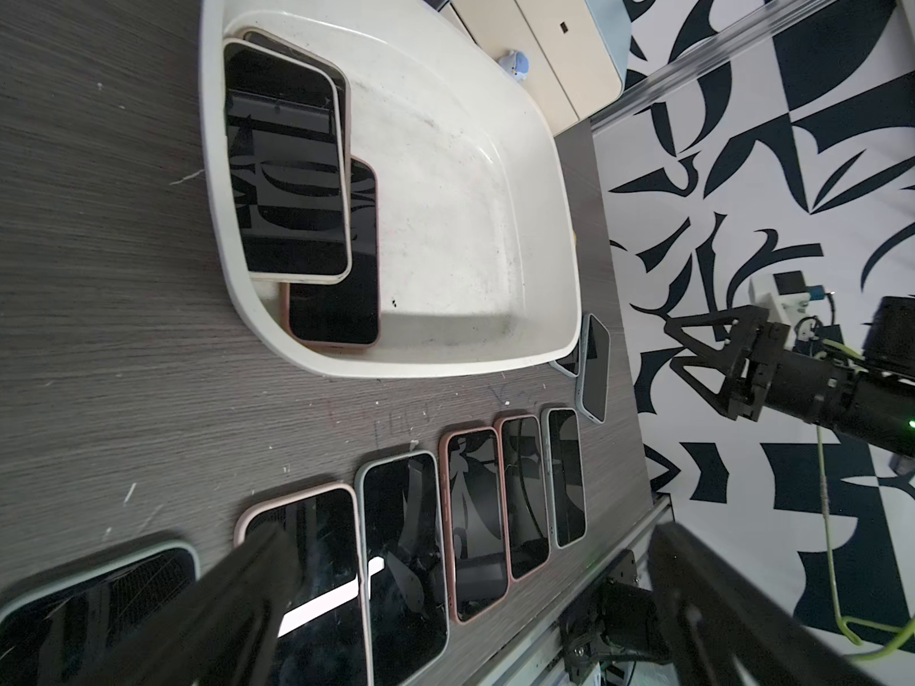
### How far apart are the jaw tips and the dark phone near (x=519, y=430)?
about 33.9 centimetres

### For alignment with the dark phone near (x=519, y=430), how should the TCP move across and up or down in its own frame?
6.4 centimetres right; 19.5 centimetres down

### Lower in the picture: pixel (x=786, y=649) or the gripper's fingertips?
pixel (x=786, y=649)

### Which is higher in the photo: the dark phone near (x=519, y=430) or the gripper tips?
the dark phone near (x=519, y=430)

